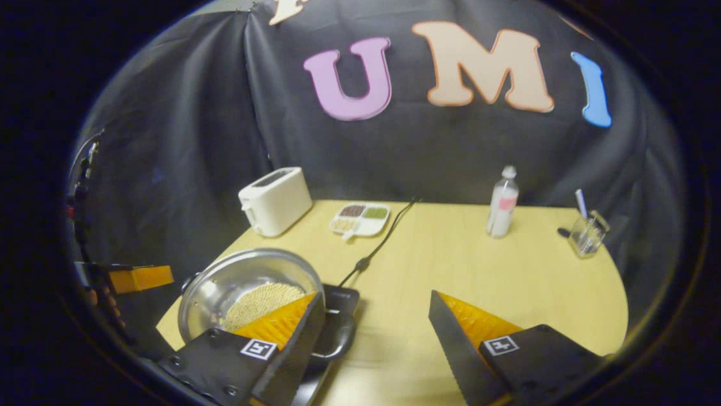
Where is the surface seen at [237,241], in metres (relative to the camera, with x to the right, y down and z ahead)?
(-0.424, 0.142, 0.609)

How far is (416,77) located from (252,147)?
2.355 ft

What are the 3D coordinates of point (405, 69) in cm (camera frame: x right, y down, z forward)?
(12.6, -46.6, 50.2)

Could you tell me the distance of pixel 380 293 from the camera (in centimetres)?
37.0

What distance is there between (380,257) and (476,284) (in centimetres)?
22.7

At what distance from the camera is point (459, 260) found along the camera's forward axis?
407 millimetres

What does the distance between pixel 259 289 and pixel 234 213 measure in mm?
464

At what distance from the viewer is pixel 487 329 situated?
0.07 m

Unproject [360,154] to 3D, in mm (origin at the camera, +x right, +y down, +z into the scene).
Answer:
(0, -197, 720)

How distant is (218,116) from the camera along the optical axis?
624 millimetres

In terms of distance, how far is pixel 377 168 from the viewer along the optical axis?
28.57 inches

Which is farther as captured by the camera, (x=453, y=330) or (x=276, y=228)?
(x=276, y=228)

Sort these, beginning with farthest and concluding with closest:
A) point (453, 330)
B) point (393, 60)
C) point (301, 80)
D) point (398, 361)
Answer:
point (301, 80) → point (393, 60) → point (398, 361) → point (453, 330)

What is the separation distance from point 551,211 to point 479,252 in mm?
396

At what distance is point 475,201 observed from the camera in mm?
634

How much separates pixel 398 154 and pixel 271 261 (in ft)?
1.75

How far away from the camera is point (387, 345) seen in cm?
25.9

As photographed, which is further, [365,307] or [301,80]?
[301,80]

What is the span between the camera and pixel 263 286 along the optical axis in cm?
34.5

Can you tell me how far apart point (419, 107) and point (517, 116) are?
314 millimetres

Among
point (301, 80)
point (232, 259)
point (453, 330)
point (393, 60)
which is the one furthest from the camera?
point (301, 80)

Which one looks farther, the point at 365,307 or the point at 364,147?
the point at 364,147

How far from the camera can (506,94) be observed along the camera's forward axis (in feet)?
1.38
